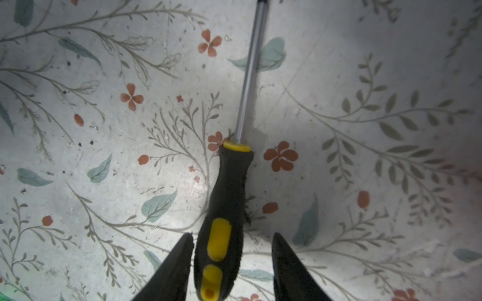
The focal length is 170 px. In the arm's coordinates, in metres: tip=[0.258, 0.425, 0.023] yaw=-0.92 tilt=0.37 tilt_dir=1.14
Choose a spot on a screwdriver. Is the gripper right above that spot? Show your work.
Screwdriver: pixel (218, 252)
Spot straight below the gripper: (230, 243)
Error right in the picture ≈ -0.003 m
Error up in the picture ≈ 0.005 m (measured in the arm's xy plane; from this camera angle, the point appears below the landing spot)
Picture right, in the arm's axes = (cos(yaw), sin(yaw)) = (cos(-0.92), sin(-0.92)) = (0.606, -0.796)
Picture up, in the arm's axes = (-sin(yaw), cos(yaw)) = (0.796, 0.606)
Move = error right × picture right + error up × picture up = -0.003 × (0.606, -0.796) + 0.005 × (0.796, 0.606) = (0.002, 0.005) m
New position = tip + move = (0.258, 0.425) + (0.002, 0.005) = (0.260, 0.430) m
Length of the move = √(0.002² + 0.005²) = 0.005 m
Lined up (within 0.02 m)? 0.005 < 0.02, so yes
